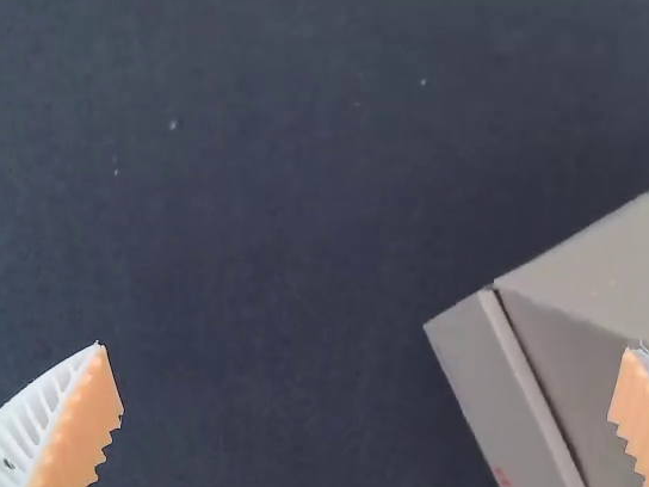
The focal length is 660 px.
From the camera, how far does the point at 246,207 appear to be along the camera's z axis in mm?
310

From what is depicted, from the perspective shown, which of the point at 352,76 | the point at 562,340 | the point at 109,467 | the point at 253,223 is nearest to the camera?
the point at 562,340

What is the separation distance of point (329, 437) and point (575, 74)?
0.793 feet

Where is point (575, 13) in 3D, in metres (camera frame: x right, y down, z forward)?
(0.153, -0.144, 0.359)

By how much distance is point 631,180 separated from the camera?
0.334 m

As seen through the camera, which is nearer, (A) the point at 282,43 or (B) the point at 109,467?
(B) the point at 109,467

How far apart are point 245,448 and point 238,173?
0.424ft

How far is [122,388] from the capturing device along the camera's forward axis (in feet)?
0.933

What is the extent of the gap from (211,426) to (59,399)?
0.186 m

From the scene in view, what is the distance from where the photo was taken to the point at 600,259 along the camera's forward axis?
0.668 feet

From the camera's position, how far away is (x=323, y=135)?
32.3cm

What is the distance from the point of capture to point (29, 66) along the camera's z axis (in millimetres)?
319

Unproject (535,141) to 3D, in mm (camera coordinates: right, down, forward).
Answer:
(111, -55, 333)

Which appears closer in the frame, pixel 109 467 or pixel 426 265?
pixel 109 467

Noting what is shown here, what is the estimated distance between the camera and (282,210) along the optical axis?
312mm

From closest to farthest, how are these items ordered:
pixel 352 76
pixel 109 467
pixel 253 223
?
pixel 109 467
pixel 253 223
pixel 352 76

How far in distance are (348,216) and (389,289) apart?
1.56 inches

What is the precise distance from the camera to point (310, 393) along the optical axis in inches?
11.50

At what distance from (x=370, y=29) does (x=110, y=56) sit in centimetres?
14.3

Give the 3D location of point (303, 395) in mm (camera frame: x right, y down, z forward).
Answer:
(-10, 68, 291)

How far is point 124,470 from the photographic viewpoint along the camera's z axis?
0.275 meters

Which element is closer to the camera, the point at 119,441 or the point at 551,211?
the point at 119,441

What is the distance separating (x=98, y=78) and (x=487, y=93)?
209 mm
